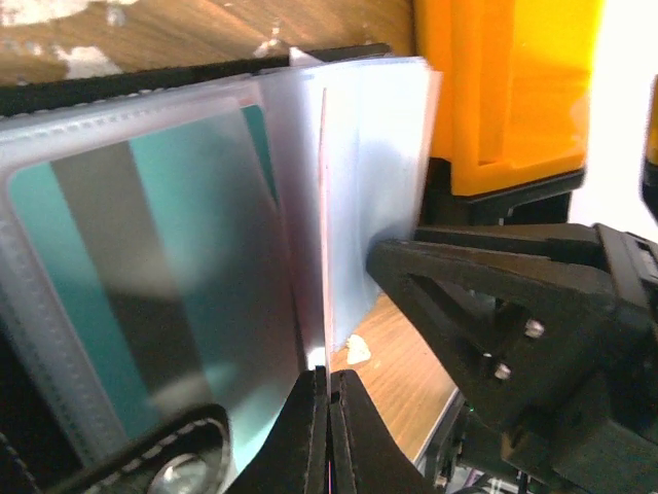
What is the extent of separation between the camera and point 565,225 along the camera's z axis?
0.16m

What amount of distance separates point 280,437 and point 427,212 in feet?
0.60

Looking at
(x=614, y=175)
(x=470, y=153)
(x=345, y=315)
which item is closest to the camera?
(x=345, y=315)

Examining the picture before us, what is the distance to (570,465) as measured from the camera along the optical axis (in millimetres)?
117

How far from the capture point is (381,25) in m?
0.16

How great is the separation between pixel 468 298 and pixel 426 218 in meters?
0.07

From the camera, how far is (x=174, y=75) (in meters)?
0.08

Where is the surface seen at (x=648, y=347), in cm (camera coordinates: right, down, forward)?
(8.9, 2.7, 11.1)

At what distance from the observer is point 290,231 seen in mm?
107

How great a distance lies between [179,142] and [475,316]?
0.422ft

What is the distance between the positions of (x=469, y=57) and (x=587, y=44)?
0.17m

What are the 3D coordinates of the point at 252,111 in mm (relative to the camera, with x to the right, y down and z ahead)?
(-16, -30, 86)

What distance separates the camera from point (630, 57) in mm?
557

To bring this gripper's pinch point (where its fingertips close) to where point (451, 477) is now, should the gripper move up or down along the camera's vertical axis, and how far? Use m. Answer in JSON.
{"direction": "down", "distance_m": 0.191}

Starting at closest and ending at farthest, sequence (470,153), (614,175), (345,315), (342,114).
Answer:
1. (342,114)
2. (345,315)
3. (470,153)
4. (614,175)

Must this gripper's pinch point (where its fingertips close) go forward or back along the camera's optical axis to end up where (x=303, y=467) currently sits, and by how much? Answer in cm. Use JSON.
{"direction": "back", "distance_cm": 3.9}

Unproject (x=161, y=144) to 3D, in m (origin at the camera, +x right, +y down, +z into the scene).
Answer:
(-0.028, -0.018, 0.068)

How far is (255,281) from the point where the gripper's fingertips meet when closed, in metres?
0.03

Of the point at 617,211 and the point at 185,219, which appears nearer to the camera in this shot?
the point at 185,219

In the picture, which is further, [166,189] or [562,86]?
[562,86]

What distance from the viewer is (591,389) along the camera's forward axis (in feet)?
0.39

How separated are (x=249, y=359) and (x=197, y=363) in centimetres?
1.8

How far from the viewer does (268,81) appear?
0.299 feet

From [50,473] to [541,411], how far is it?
134 millimetres

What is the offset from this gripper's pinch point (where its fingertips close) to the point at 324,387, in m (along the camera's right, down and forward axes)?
(-0.001, -0.006, -0.012)

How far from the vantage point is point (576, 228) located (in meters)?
0.16

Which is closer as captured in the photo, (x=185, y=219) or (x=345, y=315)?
(x=185, y=219)
